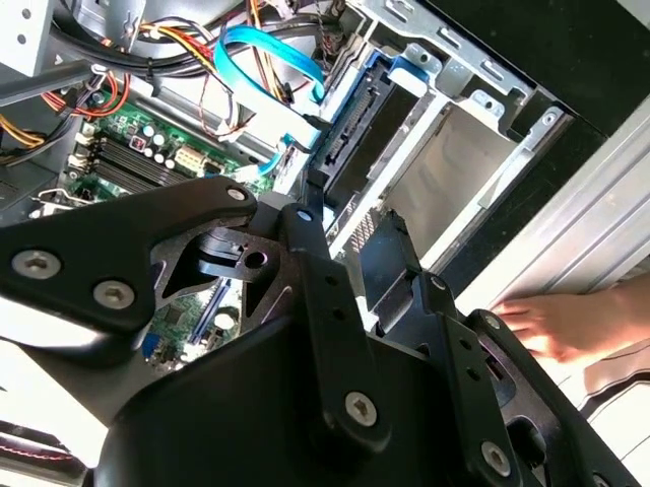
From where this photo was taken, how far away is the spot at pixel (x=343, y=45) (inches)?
10.8
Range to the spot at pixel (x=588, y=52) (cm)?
15.0
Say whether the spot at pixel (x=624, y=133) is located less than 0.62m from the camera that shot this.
yes
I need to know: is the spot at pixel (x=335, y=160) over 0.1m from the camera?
yes
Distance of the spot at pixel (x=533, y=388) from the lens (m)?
0.101
